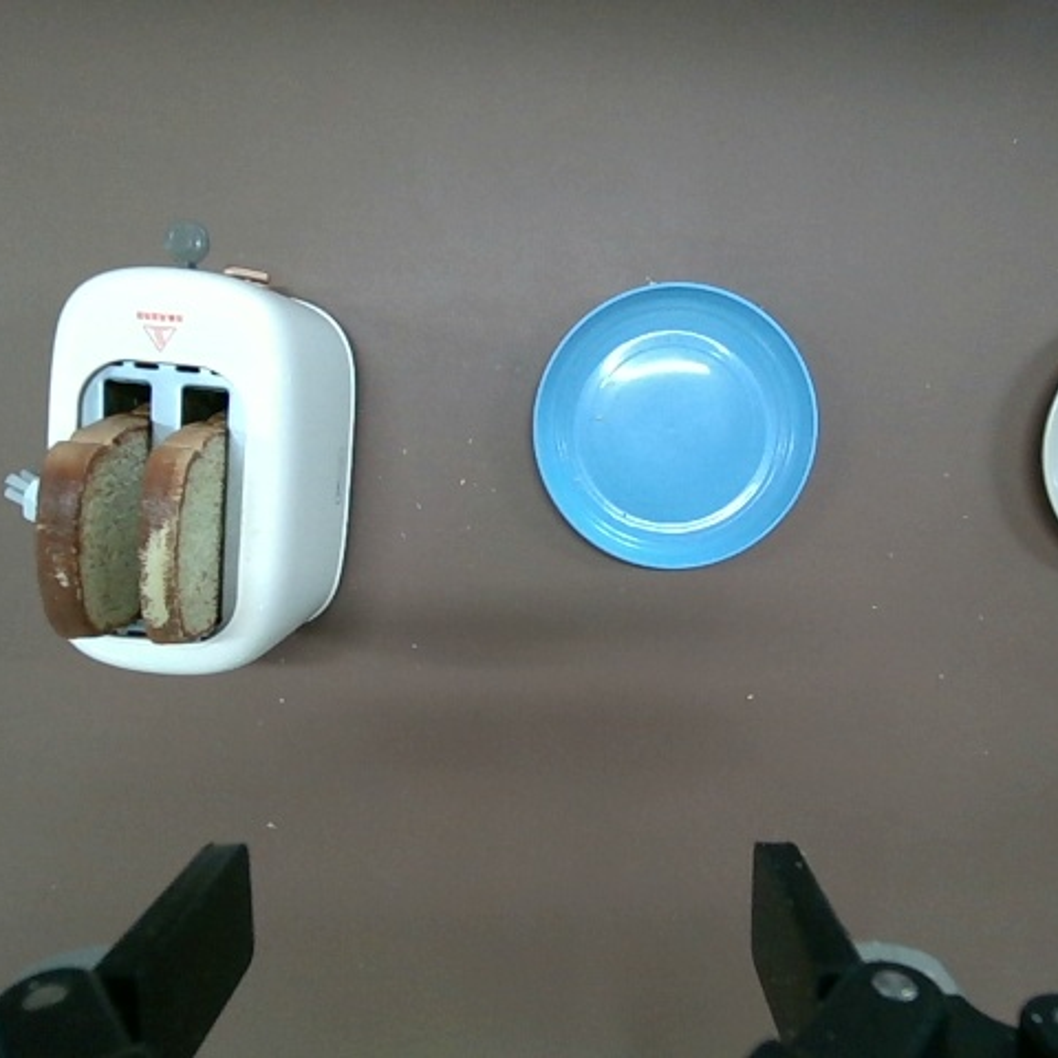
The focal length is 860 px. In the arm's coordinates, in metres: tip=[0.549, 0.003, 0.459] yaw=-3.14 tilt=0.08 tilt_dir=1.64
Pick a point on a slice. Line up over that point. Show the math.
Slice: pixel (93, 472)
Where the gripper would land: (541, 518)
Offset right in the image ≈ -0.208 m
Offset up in the image ≈ 0.056 m
Image right, in the arm's axes = (cos(yaw), sin(yaw)) = (cos(-3.14), sin(-3.14)) = (-1.000, -0.002)
Image up, in the arm's axes = (-sin(yaw), cos(yaw)) = (0.002, -1.000)
Move = offset right × image right + offset up × image up = -0.208 × (-1.000, -0.002) + 0.056 × (0.002, -1.000) = (0.208, -0.056) m
Target = tip + move = (0.549, 0.003) + (0.208, -0.056) = (0.757, -0.053) m
Distance to move = √(0.208² + (-0.056)²) = 0.215 m
Lined up before the move (within 0.02 m)? 0.215 ≥ 0.02, so no
